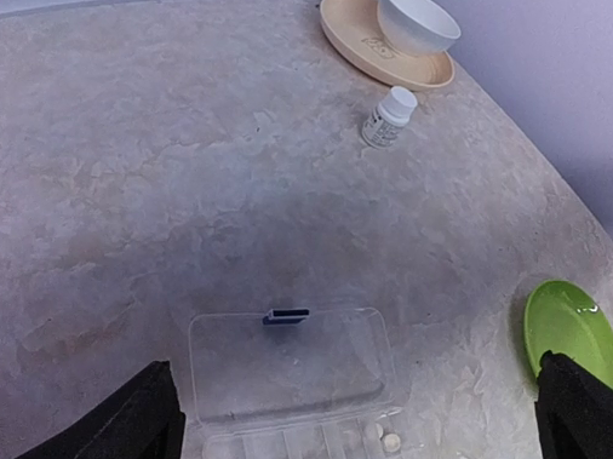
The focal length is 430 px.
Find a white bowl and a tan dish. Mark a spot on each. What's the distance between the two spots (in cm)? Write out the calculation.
White bowl: pixel (417, 26), depth ≈ 50.6 cm
Tan dish: pixel (349, 23), depth ≈ 55.3 cm
Gap in the image plane ≈ 8.7 cm
Depth gap = 55.3 - 50.6 = 4.7 cm
Distance = √(gap in the image plane² + depth gap²) = √(8.7² + 4.7²) = 9.9 cm
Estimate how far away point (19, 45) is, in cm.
29.4
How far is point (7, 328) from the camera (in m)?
0.18
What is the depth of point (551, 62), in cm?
62.4
